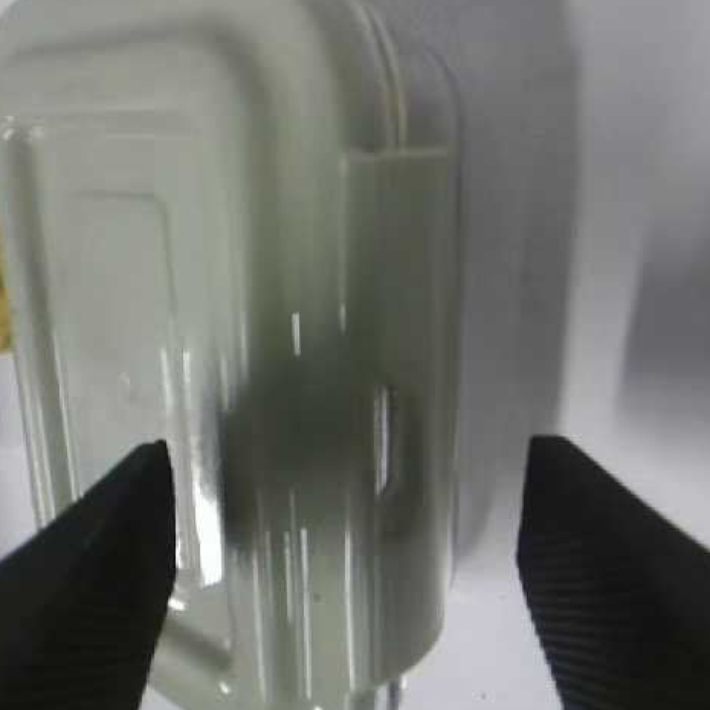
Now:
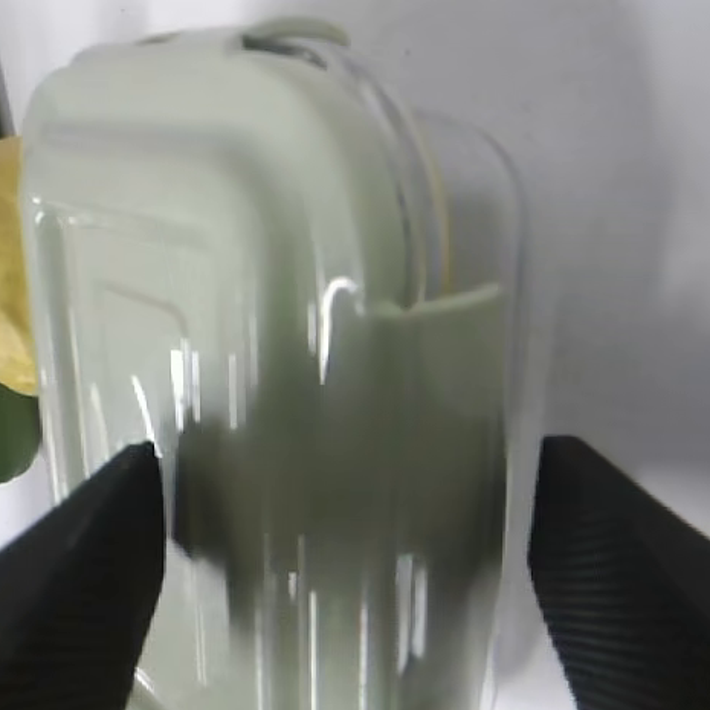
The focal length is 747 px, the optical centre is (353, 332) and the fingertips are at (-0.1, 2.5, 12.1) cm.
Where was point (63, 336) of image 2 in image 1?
[35, 255]
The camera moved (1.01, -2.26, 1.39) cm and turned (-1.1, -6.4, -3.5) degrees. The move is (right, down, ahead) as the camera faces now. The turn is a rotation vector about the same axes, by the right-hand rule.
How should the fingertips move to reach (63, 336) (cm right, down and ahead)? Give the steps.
Same point in image 1: (35, 255)
Lens distortion: small
Corrected for the turn = (35, 255) rotated by (1.1, 6.4, 3.5) degrees = (134, 228)
Disparity in y = 228 - 336 = -108 px
Pixels from centre = 228 - 332 = -104 px
Depth = (focal length · move down - pixels from centre · move ahead) / disparity = (747 · (-2.26) - (-104) · 1.39) / (-108) = (-1688.22 - (-144.56)) / (-108) = -1543.66 / (-108) = 14.3 cm
Right of the camera = (x - centre x) · depth / focal length = (63 - 353) · 14.3 / 747 = -5.6 cm
Down from the camera = (y - centre y) · depth / focal length = (336 - 332) · 14.3 / 747 = 0.1 cm
From the fingertips = (right, down, depth) - fingertips = (-5.6, 0.1, 14.3) - (-0.1, 2.5, 12.1) = (-5.5, -2.4, 2.2) cm
Would closing now pinch that exact spot? no
